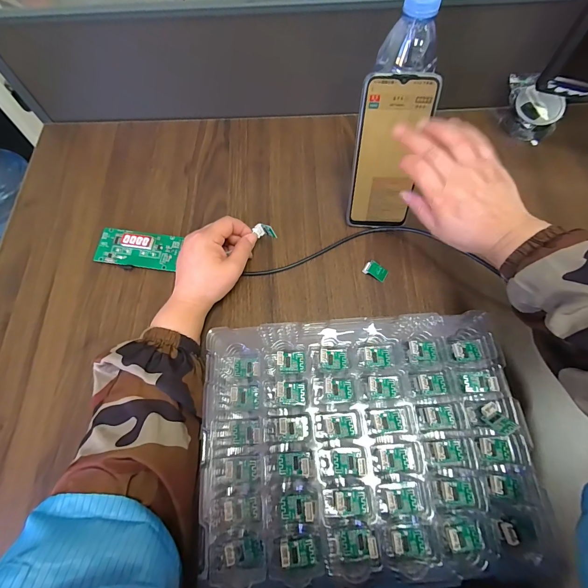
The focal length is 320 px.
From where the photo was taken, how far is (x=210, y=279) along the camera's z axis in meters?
0.327

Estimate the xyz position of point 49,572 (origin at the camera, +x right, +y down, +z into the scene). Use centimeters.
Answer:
(-14.9, 17.0, 19.3)

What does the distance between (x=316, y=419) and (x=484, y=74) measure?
20.43 inches

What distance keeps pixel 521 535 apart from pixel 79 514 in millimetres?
343

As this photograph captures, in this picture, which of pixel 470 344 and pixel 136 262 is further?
pixel 136 262

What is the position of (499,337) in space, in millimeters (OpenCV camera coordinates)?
(236, 50, 363)

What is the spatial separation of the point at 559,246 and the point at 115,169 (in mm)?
523

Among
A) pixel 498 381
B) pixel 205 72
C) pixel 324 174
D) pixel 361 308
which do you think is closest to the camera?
pixel 498 381

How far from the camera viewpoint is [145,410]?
0.269 metres

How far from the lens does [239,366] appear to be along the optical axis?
31.6 centimetres

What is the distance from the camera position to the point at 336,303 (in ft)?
1.228

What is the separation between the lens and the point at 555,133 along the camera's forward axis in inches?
18.15

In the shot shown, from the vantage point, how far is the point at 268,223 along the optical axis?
1.366 ft

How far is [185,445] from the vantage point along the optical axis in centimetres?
28.1

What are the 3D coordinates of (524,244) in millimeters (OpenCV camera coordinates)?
(199, -43, 273)

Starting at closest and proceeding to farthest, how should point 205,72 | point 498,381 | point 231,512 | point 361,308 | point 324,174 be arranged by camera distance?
point 231,512 → point 498,381 → point 361,308 → point 324,174 → point 205,72

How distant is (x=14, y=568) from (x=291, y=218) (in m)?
0.388

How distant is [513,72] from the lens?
0.455 metres

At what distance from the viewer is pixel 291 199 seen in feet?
1.417

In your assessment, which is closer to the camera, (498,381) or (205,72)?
(498,381)

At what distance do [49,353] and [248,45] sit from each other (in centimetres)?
57.8

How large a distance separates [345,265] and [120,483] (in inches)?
12.10

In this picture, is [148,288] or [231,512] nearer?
[231,512]
